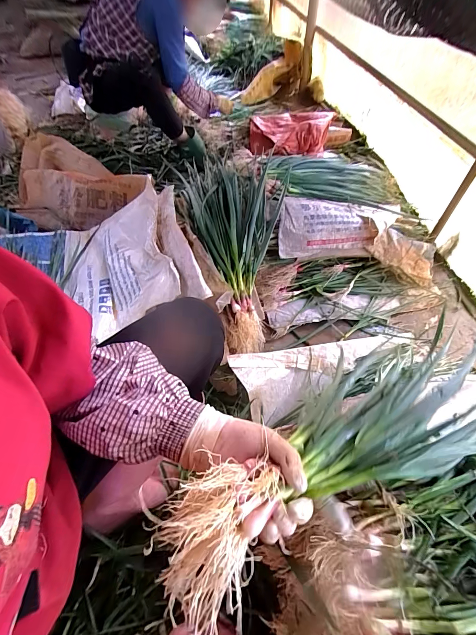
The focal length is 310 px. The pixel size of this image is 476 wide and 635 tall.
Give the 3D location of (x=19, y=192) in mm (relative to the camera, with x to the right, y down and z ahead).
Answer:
(-901, -517, 1282)

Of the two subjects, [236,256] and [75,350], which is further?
[236,256]

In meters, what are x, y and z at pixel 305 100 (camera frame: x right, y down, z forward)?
(0.436, -1.405, 2.013)

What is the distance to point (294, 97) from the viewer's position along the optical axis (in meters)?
2.041

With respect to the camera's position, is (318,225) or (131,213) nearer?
(318,225)

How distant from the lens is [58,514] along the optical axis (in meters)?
0.339

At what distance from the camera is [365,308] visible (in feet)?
3.184

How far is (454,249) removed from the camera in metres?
1.056

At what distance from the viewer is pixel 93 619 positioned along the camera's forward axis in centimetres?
52.1

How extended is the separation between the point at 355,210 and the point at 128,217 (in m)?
0.747

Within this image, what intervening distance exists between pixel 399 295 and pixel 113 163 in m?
1.271

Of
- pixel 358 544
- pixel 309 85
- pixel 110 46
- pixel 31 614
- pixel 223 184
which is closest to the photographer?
pixel 31 614

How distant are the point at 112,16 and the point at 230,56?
3.034ft

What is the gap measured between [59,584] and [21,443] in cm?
19.3

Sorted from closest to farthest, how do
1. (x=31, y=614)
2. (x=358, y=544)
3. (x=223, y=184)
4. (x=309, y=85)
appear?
1. (x=31, y=614)
2. (x=358, y=544)
3. (x=223, y=184)
4. (x=309, y=85)

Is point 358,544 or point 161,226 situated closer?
point 358,544

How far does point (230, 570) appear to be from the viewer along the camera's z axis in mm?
252

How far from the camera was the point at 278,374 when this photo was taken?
0.822 metres

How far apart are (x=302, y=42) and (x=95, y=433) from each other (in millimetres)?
2431

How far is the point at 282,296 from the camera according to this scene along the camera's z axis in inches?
37.45

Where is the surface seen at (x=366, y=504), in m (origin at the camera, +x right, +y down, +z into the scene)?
(0.181, 0.264, 0.439)

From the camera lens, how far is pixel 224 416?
34.8 cm

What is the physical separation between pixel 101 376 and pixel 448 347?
37.57 inches
